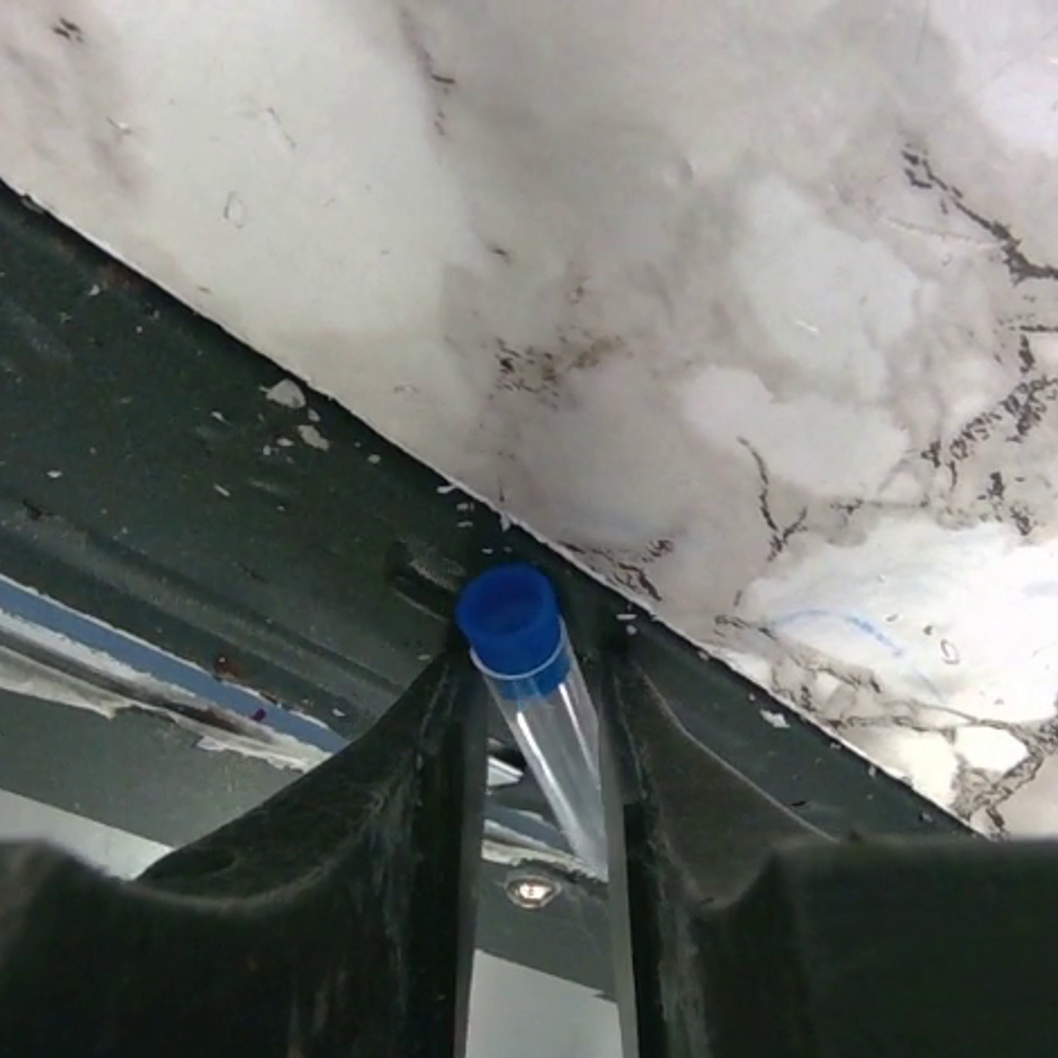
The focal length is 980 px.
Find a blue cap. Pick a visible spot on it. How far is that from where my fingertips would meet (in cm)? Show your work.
Where the fingertips would meet: pixel (540, 670), depth ≈ 14.9 cm
Blue cap: pixel (507, 606), depth ≈ 12.8 cm
Forward = object depth - fingertip depth = 12.8 - 14.9 = -2.1 cm
Right of the fingertips ≈ -0.4 cm
Down from the fingertips ≈ -1.1 cm
Straight-line distance = sqrt(forward^2 + right^2 + down^2) = sqrt((-2.1)^2 + (-0.4)^2 + (-1.1)^2) = 2.4 cm
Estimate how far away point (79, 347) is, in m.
0.104
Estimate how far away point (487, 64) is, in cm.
7.8
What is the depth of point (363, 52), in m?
0.078
